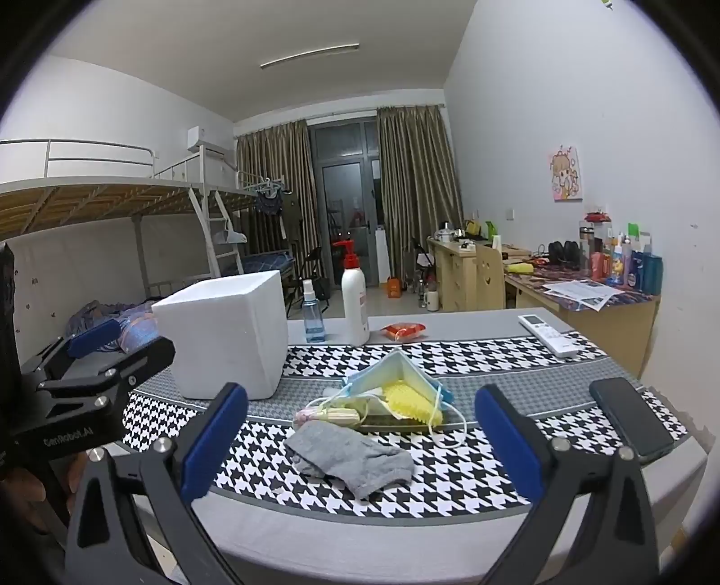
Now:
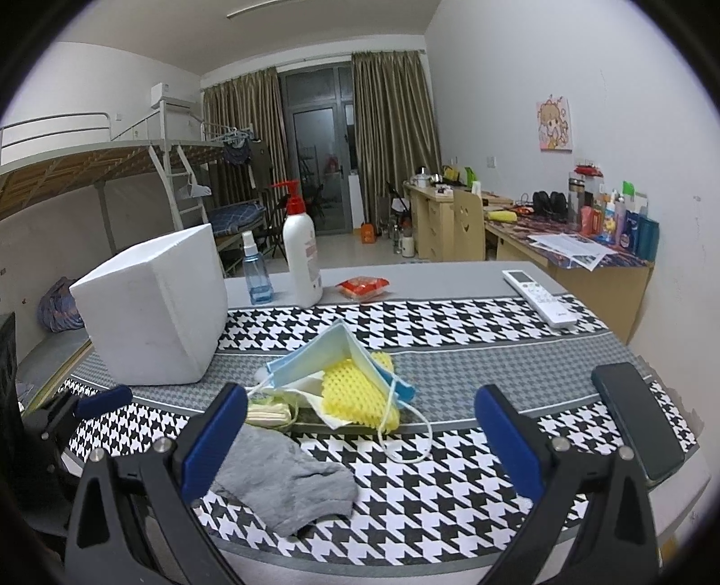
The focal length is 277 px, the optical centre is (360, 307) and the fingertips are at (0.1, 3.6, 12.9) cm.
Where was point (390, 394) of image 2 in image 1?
[437, 397]
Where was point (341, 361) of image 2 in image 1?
[395, 381]
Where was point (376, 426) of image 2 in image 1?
[426, 421]
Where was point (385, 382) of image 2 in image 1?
[433, 388]
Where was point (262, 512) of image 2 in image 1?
[346, 477]
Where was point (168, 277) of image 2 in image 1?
[256, 309]
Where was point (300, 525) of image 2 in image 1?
[372, 490]
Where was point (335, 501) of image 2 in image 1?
[400, 469]
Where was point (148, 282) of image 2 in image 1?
[239, 311]
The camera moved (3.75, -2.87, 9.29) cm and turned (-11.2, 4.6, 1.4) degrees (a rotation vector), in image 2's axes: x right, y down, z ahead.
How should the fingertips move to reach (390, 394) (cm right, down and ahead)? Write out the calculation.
Same point in image 1: (437, 397)
Lens distortion: small
With the camera's turn undone = (437, 397) rotated by (11.2, -4.6, -1.4) degrees = (412, 337)
Shift in y = 337 − 394 = -57 px
Pixels from centre = 337 − 307 = 30 px
Depth = (focal length × move down − pixels from centre × move ahead) / shift = (277 × (-2.87) − 30 × 9.29) / (-57) = (-794.99 − 278.7) / (-57) = -1073.69 / (-57) = 18.8 cm
Right of the camera ≈ 2.1 cm
Down from the camera ≈ 6.2 cm
From the fingertips = (right, down, depth) − fingertips = (2.1, 6.2, 18.8) − (0.1, 3.6, 12.9) = (2.0, 2.6, 5.9) cm
Is that point where the fingertips would close? no
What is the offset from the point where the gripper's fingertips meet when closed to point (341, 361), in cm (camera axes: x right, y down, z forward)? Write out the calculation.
Same point in image 1: (395, 381)
Lens distortion: too large to triangulate
Depth ≈ 27.0 cm
Right of the camera = (x − centre x) × depth / focal length = (341 − 360) × 27.0 / 277 = -1.9 cm
Down from the camera = (y − centre y) × depth / focal length = (361 − 307) × 27.0 / 277 = 5.3 cm
From the fingertips = (right, down, depth) − fingertips = (-1.9, 5.3, 27.0) − (0.1, 3.6, 12.9) = (-2.0, 1.7, 14.1) cm
Is that point where the fingertips would close? no
